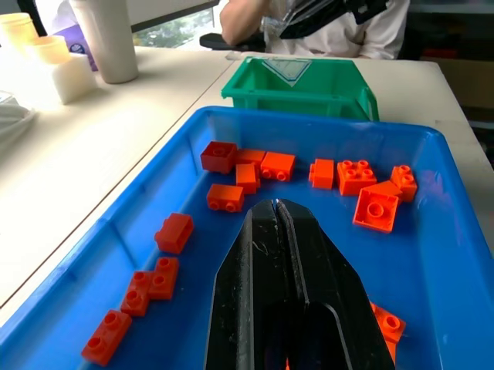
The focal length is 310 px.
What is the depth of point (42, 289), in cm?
16.0
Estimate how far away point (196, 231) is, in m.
0.26
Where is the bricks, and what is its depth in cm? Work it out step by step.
Location: (225, 197)
Endpoints: (207, 197), (243, 199)
Size in the image = √((243 - 207)² + (199 - 197)²) = 36 px
True size ≈ 3.2 cm
Depth = focal length × true size / size in the image = 310 × 3.2 / 36 = 27.6 cm
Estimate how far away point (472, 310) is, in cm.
15.3
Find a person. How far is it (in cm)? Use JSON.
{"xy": [328, 46], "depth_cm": 84.1}
